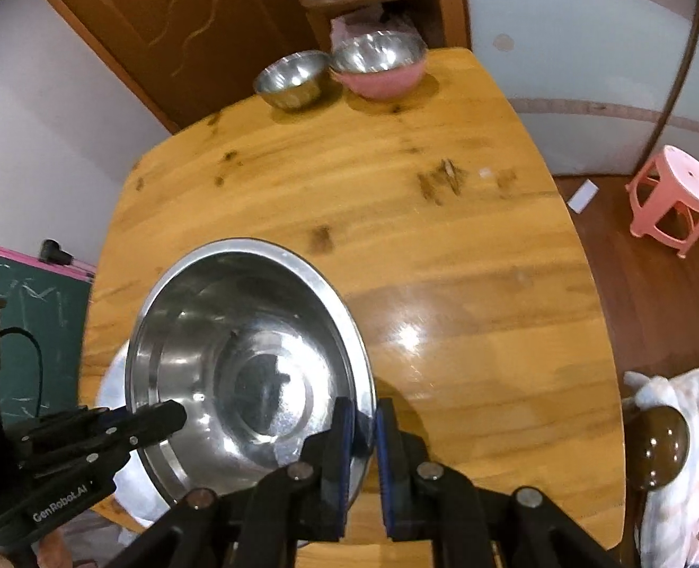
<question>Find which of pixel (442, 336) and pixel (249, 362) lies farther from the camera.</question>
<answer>Probably pixel (442, 336).</answer>
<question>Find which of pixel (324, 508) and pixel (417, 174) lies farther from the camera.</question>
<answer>Probably pixel (417, 174).</answer>
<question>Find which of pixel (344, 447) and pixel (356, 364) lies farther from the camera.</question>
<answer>Probably pixel (356, 364).</answer>
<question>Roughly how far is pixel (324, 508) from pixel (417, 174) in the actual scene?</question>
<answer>Looks like 306 millimetres.</answer>
